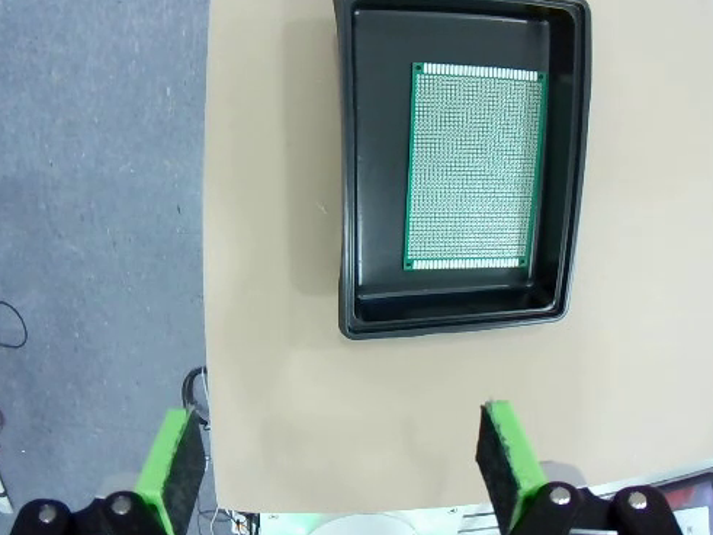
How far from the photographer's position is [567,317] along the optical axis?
0.340 meters

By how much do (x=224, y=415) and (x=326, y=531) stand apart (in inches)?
11.77

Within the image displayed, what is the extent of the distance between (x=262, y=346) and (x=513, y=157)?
19.0cm

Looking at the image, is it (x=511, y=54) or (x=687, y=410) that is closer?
(x=511, y=54)

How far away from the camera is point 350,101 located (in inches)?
9.50

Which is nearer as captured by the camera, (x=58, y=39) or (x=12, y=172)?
(x=58, y=39)

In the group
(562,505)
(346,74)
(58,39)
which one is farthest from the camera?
(58,39)

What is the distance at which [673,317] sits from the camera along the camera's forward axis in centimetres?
35.5

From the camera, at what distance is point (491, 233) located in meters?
0.309

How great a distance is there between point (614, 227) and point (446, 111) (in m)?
0.143

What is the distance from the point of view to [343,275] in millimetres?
275

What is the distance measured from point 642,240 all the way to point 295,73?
0.254m

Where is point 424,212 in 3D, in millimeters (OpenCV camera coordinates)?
(39, -31, 298)

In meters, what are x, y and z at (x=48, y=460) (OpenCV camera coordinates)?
(-0.981, 0.625, 1.393)

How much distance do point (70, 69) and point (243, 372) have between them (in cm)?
101.9

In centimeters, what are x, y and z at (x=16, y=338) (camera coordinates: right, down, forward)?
(-93.6, 20.1, 122.2)

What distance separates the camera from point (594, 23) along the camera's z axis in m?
0.269

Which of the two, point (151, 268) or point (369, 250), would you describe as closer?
point (369, 250)

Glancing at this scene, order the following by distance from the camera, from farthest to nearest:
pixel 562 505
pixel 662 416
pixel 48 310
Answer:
pixel 48 310, pixel 662 416, pixel 562 505

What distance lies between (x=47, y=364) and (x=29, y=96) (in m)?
0.725

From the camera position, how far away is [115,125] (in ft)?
3.485

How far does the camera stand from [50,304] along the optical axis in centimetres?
119.8

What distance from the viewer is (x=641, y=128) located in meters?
0.297
